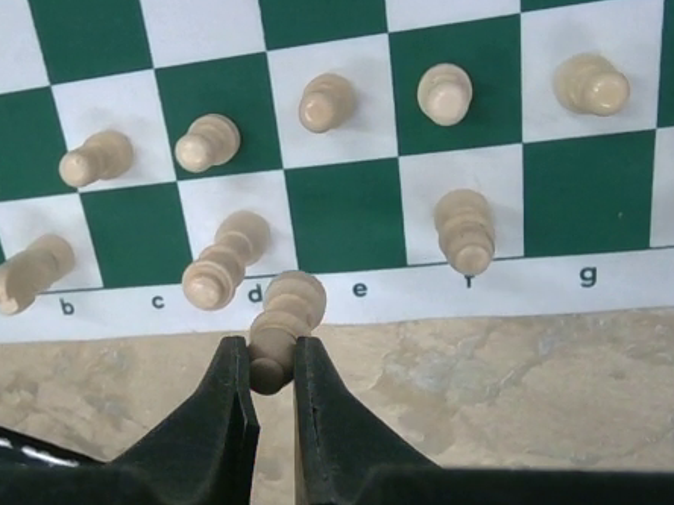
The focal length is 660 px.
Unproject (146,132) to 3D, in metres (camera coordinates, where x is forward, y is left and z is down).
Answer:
(0.215, 0.063, -0.040)

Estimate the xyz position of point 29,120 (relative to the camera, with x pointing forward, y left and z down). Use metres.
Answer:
(0.217, 0.105, -0.045)

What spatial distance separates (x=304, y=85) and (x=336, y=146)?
2.1 cm

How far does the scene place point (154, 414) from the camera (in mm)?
258

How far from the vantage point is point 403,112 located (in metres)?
0.20

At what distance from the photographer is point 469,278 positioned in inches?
8.72

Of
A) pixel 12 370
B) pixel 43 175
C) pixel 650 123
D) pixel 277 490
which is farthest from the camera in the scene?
pixel 12 370

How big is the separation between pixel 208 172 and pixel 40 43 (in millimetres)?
68

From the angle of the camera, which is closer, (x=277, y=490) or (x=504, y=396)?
(x=277, y=490)

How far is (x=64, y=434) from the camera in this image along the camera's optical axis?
0.876ft

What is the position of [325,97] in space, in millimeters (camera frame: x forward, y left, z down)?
(180, 4, -42)

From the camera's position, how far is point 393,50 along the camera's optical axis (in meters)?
0.20

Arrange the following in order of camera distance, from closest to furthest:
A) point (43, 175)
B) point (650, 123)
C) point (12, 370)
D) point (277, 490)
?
point (277, 490)
point (650, 123)
point (43, 175)
point (12, 370)

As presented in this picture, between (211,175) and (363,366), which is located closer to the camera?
(211,175)

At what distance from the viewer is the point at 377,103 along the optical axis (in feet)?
0.67

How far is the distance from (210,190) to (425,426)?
117 mm

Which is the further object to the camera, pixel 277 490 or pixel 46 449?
pixel 46 449

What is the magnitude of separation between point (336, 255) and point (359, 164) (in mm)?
32

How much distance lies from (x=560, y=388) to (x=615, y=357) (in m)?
0.02

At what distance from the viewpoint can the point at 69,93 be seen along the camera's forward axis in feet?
0.70

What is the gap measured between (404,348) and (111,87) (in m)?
0.13

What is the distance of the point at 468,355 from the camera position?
0.23 meters

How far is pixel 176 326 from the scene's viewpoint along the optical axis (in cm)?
24.0
